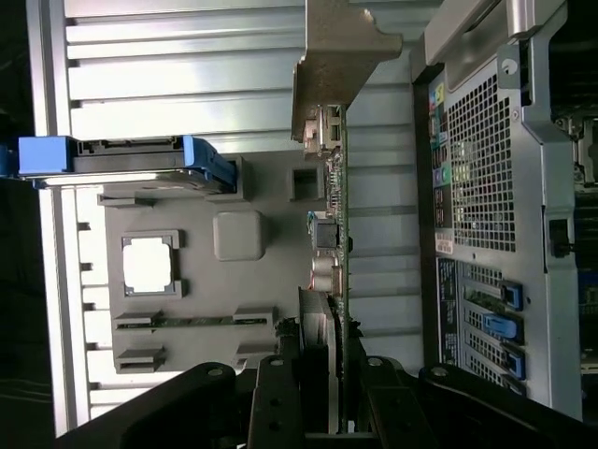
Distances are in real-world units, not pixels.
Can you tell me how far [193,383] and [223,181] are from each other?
0.672ft

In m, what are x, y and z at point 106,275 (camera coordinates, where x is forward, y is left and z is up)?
(0.363, 0.189, -0.046)

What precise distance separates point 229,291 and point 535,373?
9.90 inches

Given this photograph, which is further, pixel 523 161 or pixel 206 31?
pixel 206 31

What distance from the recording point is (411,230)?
0.355 m

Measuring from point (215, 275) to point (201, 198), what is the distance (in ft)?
0.245

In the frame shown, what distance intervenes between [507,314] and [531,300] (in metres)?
0.028

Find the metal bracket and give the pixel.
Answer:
(340, 57)

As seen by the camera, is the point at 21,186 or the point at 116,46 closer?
the point at 116,46

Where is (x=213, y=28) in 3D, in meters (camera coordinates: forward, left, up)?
(0.355, 0.082, 0.195)

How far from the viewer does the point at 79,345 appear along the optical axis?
0.365 m

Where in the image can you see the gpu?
(340,234)

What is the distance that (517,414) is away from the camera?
3.21 inches

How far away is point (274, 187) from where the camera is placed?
0.352 metres

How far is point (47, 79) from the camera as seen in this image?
360 mm

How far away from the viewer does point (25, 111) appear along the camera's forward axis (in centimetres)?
121.3

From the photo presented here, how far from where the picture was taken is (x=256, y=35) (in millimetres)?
354

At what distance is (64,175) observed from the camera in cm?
20.4

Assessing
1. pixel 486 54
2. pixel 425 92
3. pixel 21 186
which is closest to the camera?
pixel 486 54
